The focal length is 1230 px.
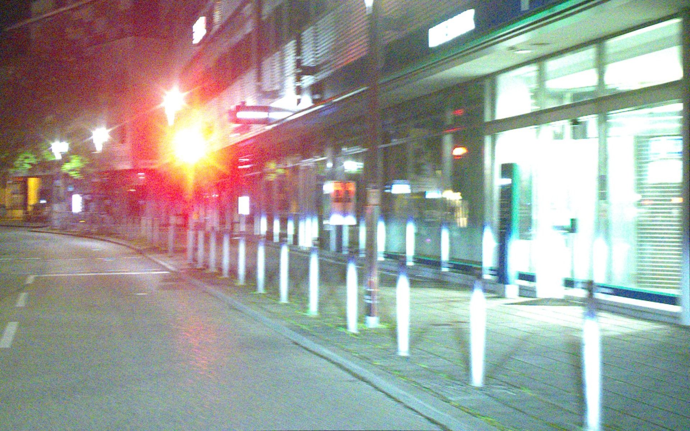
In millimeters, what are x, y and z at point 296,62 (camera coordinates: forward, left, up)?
(29469, 1109, 3540)

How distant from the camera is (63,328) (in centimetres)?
1488

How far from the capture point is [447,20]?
17.8 m

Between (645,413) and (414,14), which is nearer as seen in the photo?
(645,413)

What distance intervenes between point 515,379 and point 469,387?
644mm

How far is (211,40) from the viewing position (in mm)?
44749

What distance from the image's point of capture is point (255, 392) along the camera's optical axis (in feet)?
32.2

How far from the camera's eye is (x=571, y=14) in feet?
43.3

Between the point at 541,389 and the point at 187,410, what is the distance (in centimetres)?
264

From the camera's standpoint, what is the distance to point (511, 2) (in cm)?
1468

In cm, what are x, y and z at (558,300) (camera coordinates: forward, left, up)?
(1774, -310, -128)

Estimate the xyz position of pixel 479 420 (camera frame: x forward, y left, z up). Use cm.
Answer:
(804, -90, -136)

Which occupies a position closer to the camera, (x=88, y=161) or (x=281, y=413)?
(x=281, y=413)

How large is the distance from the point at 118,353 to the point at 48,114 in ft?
197

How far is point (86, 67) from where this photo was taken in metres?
73.5

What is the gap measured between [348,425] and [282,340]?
5155 mm

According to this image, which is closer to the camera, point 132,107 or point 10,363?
point 10,363

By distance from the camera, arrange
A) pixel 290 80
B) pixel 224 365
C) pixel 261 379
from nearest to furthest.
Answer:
pixel 261 379 < pixel 224 365 < pixel 290 80

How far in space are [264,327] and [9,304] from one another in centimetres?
583

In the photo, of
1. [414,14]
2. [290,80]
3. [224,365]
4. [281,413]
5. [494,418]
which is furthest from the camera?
[290,80]

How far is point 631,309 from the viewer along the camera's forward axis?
15036 mm

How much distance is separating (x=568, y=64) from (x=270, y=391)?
9816 mm

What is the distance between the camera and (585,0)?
41.5ft
